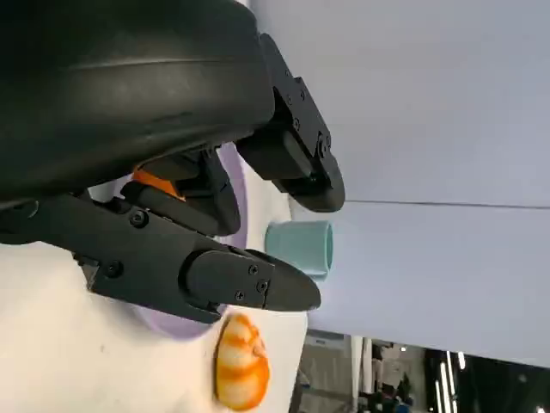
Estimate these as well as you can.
Q1. What's the range from the camera to the mug at (x=302, y=248)?
A1. around 500 millimetres

Q2. What's the range from the camera to the spot at pixel (x=233, y=329)?
A2. around 387 millimetres

Q3. What's the range from the camera to the spot at pixel (x=394, y=336)?
A3. around 756 millimetres

Q4. What's the range from the camera to the spot at pixel (x=302, y=246)?
A4. around 500 millimetres

Q5. What's the range from the camera to the spot at pixel (x=36, y=386)?
A5. around 179 millimetres

Q6. What's the range from the camera to the spot at pixel (x=506, y=13)?
A6. around 383 millimetres

Q7. Say the depth of the spot at pixel (x=445, y=39).
A7. around 418 millimetres

Q8. What's the depth to the spot at pixel (x=354, y=194)?
A8. around 586 millimetres

